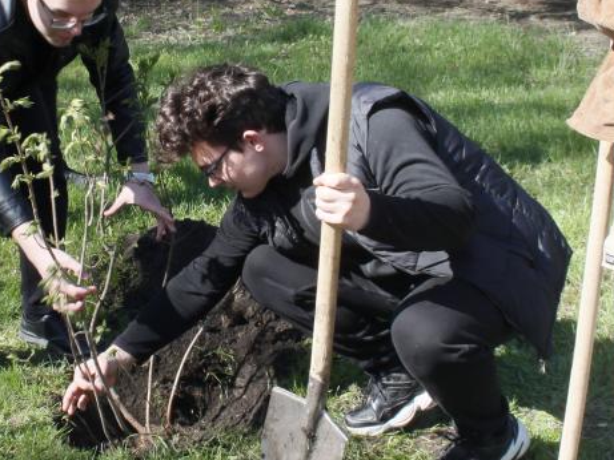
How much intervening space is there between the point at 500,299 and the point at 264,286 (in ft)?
2.36

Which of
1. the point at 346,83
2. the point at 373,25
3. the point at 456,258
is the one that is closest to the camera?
the point at 346,83

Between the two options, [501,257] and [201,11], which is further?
[201,11]

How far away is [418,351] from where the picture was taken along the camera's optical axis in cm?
298

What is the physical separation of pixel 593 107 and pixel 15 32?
1.73 metres

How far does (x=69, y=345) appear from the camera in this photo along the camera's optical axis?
3.79 metres

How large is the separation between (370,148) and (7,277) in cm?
196

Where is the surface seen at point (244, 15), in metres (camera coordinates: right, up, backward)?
(-0.47, 1.63, -8.87)

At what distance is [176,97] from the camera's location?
284cm

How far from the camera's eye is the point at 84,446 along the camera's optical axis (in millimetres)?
3431

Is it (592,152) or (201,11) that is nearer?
(592,152)

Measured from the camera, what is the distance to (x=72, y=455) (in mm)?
3367

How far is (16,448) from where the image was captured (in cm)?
340

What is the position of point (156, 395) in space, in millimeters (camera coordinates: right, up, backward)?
(-444, -484, -3505)

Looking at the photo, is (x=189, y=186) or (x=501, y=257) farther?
(x=189, y=186)

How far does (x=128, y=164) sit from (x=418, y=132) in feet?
3.02

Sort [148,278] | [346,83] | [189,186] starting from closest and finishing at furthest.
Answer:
[346,83] < [148,278] < [189,186]

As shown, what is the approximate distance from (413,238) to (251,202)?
615 mm

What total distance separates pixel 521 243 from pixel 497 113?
300cm

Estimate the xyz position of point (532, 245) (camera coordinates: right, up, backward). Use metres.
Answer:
(0.59, -0.04, -3.20)

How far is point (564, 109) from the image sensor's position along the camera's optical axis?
20.3 ft

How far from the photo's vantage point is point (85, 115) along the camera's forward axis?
3145mm

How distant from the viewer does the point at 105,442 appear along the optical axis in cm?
345
